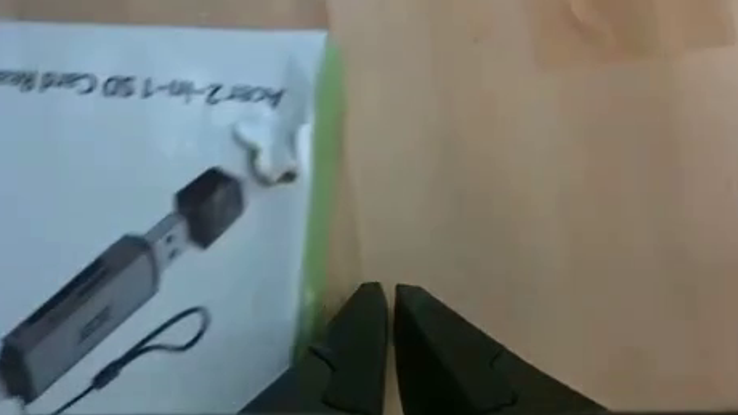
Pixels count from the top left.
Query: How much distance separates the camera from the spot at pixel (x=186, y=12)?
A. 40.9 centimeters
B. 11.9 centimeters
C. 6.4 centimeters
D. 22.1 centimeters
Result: B.
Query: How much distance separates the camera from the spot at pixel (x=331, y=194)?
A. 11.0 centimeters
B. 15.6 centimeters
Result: A.
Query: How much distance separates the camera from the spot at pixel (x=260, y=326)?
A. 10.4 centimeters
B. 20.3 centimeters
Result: A.
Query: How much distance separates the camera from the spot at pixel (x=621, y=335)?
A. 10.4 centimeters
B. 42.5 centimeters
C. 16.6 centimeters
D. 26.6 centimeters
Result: A.
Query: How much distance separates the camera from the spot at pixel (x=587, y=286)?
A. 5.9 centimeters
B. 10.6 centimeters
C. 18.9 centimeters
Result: B.
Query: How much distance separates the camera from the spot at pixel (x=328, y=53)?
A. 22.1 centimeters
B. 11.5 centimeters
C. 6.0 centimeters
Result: B.
